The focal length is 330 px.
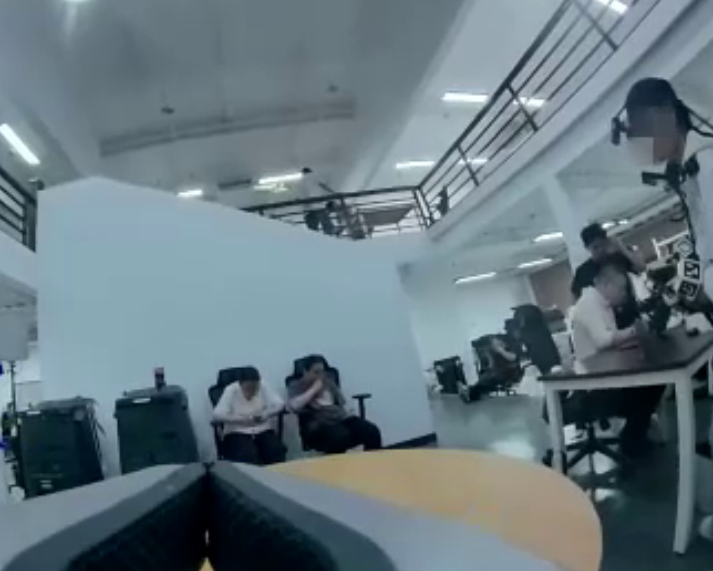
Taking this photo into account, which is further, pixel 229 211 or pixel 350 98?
pixel 350 98

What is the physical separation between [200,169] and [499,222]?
4.077 m

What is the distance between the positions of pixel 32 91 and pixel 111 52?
100.7cm

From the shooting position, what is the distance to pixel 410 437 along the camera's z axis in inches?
107.11

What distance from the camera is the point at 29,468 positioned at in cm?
129.4

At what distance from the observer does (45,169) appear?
291.4 centimetres

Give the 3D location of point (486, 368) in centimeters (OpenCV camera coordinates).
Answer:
(160.3, 96.7, 422.8)

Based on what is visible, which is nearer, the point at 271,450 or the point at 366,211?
the point at 271,450

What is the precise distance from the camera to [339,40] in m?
3.501

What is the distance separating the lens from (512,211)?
135.54 inches

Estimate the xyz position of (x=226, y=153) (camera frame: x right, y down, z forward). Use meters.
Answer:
(-1.789, -2.005, 4.560)

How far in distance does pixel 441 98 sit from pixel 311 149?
78.84 inches

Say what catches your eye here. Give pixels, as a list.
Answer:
- table (481,507)

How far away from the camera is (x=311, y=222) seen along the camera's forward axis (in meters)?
4.065

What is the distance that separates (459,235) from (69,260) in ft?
13.333

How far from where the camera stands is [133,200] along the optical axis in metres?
2.451

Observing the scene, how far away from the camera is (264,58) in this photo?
339.5 cm

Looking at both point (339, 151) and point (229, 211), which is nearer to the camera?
point (229, 211)
